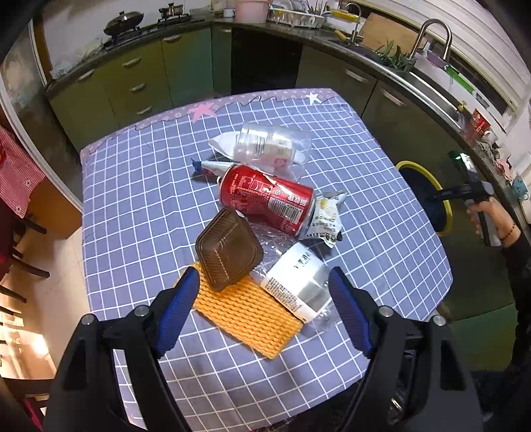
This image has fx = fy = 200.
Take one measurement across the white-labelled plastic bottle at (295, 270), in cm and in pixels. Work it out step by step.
True size ~ 6.1 cm
Opposite edges: (274, 296), (312, 251)
Apparent size = sqrt((312 - 274)**2 + (296 - 251)**2) = 59 px
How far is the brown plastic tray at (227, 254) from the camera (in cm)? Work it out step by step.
True size ~ 6.7 cm
Opposite edges: (211, 221), (242, 278)
Apparent size = sqrt((242 - 211)**2 + (278 - 221)**2) = 65 px
Distance from the camera = focal length * true size / apparent size = 200 * 6.7 / 65 = 20.6 cm
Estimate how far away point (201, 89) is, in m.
1.395
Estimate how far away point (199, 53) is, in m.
1.098
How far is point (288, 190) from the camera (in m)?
0.222
